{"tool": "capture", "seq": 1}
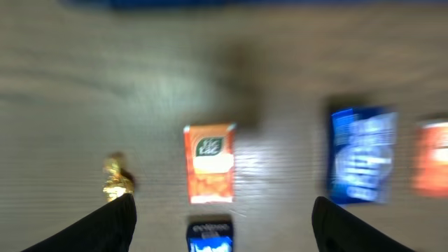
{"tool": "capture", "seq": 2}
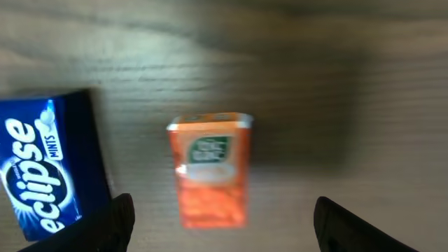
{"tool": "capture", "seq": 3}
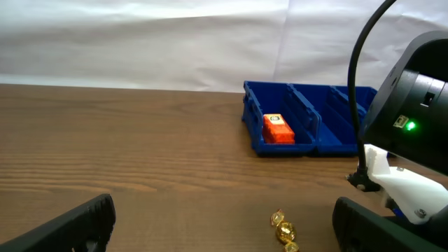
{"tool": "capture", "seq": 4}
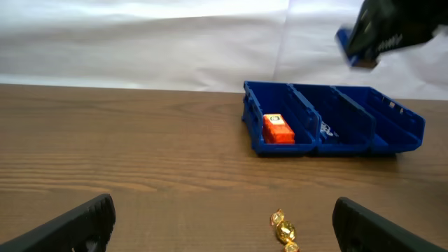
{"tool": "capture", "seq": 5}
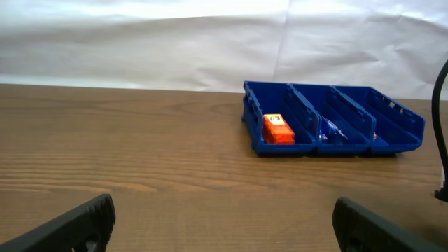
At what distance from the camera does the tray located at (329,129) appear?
0.430 meters
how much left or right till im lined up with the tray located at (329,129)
0.189 meters right
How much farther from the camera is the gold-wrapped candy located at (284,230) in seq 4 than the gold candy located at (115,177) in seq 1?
0.086 meters
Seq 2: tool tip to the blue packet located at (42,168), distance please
0.089 meters
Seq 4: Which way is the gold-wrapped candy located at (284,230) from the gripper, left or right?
Right
